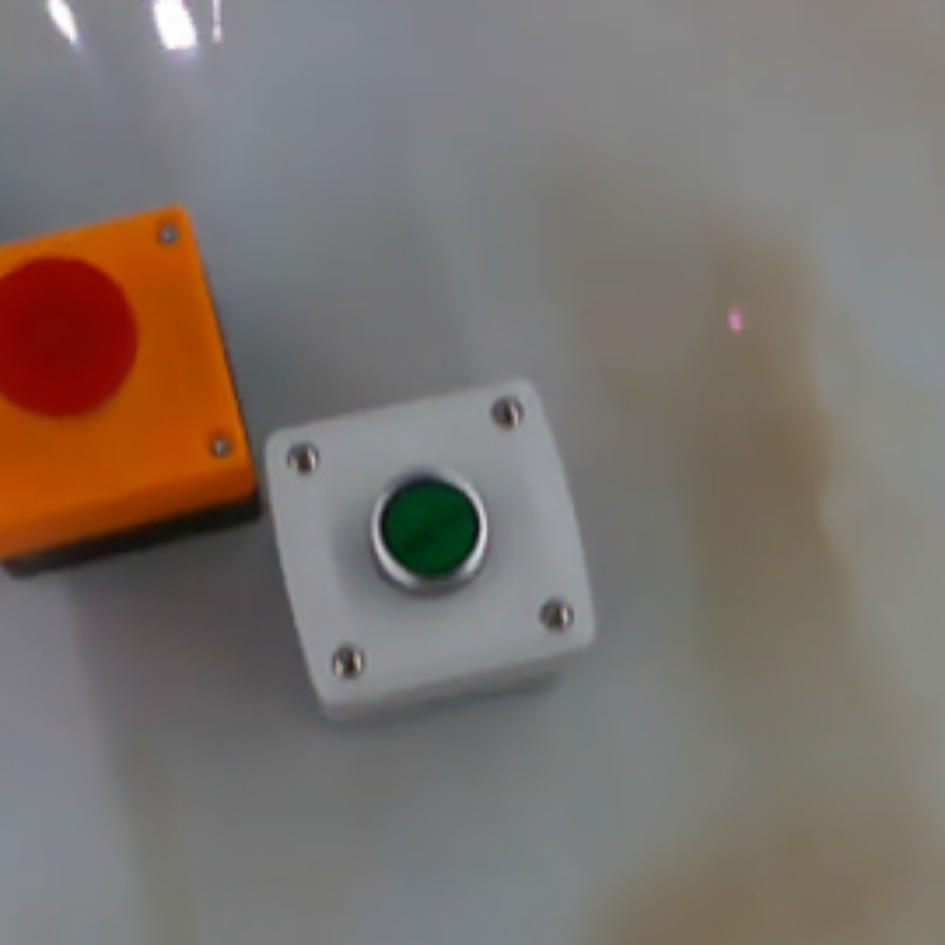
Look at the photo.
[request] Look at the orange box @ (82, 404): is the green button to its left or its right in the photo?
[reply] right
[request] Is the green button narrow enough for the jaws at an opening of 1 centimeter? Yes or no?
[reply] No.
